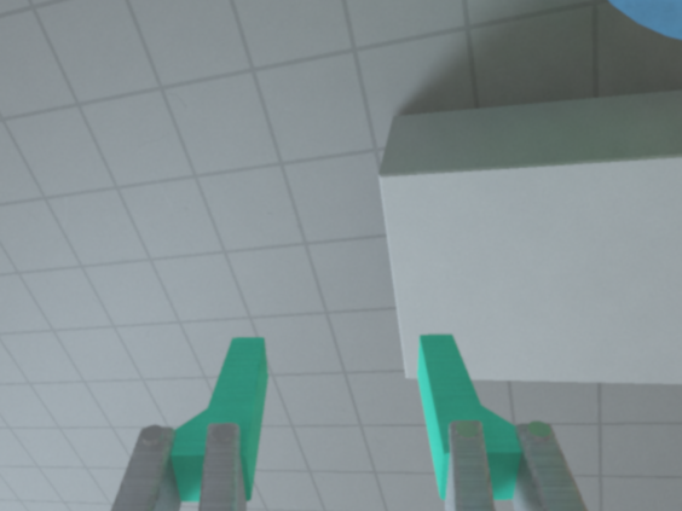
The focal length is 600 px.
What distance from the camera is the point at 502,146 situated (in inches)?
8.37

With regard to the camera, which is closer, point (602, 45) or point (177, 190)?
point (602, 45)

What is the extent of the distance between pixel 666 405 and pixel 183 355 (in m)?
0.268

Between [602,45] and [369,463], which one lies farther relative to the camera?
[369,463]

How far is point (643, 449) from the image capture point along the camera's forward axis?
13.44 inches

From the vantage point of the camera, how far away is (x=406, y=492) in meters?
0.400

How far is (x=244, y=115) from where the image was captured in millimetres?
265

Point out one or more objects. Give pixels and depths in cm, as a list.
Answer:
- box (572, 236): 21.0 cm

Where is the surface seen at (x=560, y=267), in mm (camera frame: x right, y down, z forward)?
(78, 4, 218)

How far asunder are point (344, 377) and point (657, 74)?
218mm

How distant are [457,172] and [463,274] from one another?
0.043 m

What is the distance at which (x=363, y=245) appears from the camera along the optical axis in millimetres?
295

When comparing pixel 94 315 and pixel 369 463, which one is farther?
pixel 369 463

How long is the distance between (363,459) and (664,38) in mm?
288

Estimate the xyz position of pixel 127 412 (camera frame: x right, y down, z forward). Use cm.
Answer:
(-14.5, 10.6, 40.4)

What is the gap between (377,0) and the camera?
22.8 centimetres

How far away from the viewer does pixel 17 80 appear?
273 mm

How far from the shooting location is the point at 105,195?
0.303 metres
